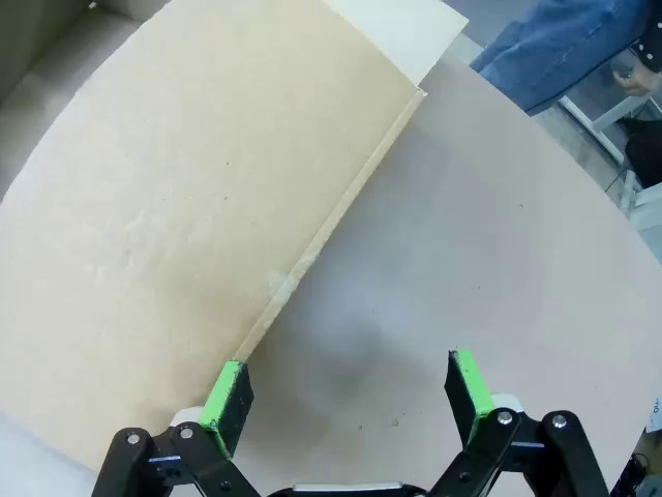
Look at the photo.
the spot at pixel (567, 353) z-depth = 28.0 centimetres
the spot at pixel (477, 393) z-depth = 10.5 centimetres
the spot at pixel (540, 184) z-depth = 30.2 centimetres
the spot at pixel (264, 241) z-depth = 15.0 centimetres
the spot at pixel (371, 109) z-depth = 16.8 centimetres
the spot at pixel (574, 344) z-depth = 28.3 centimetres
